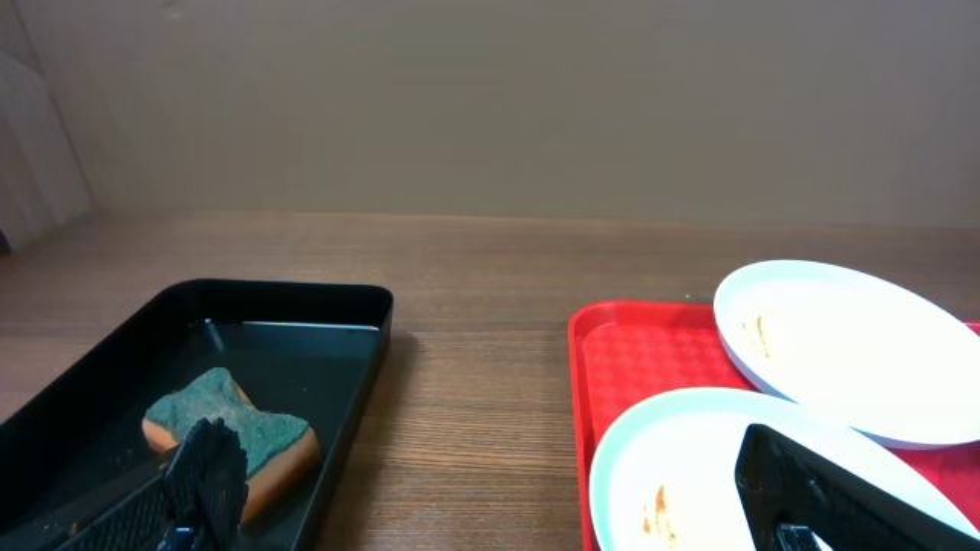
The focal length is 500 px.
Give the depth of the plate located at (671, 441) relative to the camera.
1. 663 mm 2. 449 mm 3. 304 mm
3
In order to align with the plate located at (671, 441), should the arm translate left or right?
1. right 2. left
1
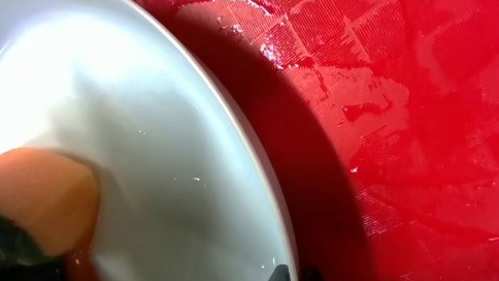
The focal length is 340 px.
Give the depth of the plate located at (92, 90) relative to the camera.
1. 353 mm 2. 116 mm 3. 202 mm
2
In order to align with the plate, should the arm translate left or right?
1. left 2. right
1
